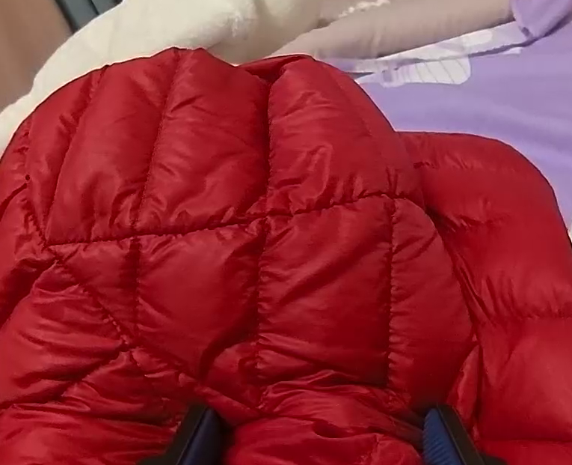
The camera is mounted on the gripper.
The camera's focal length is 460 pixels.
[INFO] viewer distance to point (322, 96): 0.135 m
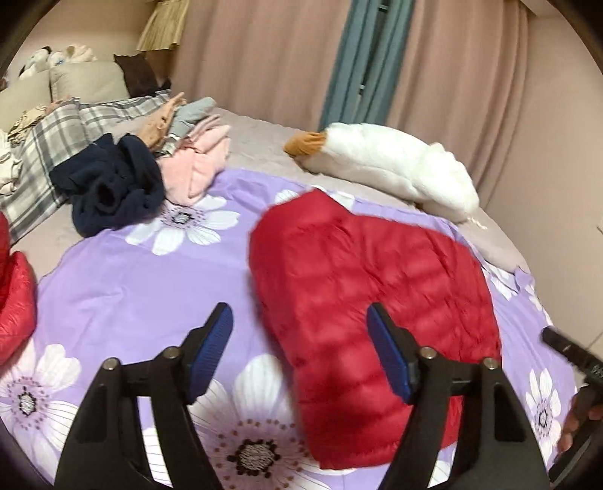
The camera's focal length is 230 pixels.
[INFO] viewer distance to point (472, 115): 0.923 m
